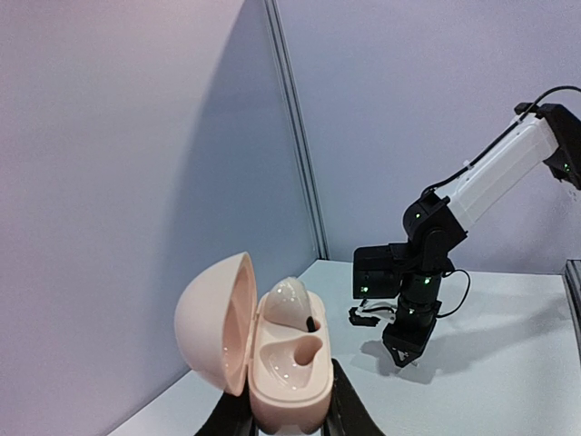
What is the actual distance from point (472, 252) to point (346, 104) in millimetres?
515

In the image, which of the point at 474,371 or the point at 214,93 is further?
the point at 214,93

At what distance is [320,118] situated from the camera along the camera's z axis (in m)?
0.841

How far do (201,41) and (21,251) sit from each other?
0.537 metres

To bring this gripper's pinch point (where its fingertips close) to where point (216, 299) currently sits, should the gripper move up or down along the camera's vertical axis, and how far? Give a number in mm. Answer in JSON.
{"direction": "up", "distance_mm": 32}

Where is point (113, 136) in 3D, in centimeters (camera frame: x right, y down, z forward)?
(-29.3, -12.8, 44.8)

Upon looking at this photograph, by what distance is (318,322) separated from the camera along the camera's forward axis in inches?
3.26

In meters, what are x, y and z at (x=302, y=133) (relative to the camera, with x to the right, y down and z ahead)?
(0.042, -0.232, 0.882)

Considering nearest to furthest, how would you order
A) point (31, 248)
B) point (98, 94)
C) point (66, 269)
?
point (31, 248) < point (66, 269) < point (98, 94)

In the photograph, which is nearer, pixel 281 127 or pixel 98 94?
pixel 98 94

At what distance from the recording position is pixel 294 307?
0.083 meters

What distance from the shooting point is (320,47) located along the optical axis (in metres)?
0.756

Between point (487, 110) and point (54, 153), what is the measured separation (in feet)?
2.772

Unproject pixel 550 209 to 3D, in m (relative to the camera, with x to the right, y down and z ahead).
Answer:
(0.623, -0.010, 0.548)

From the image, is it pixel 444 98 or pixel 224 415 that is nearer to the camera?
pixel 224 415

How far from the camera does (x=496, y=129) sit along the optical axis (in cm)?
57.6

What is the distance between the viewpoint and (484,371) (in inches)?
15.51

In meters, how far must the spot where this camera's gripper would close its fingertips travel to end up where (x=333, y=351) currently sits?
0.510

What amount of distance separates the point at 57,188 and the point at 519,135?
25.19 inches

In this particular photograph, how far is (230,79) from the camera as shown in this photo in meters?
0.663

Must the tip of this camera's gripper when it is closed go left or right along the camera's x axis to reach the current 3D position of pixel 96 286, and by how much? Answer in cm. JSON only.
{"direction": "left", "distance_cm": 31.3}

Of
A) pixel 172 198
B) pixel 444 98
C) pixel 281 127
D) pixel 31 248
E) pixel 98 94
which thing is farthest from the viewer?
pixel 281 127

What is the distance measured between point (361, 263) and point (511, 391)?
33.1 centimetres

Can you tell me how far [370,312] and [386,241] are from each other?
424 mm

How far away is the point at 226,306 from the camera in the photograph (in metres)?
0.067

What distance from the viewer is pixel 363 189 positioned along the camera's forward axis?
0.843 meters

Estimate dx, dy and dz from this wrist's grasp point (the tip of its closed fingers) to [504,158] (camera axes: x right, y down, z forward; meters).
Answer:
(0.264, -0.120, 0.218)
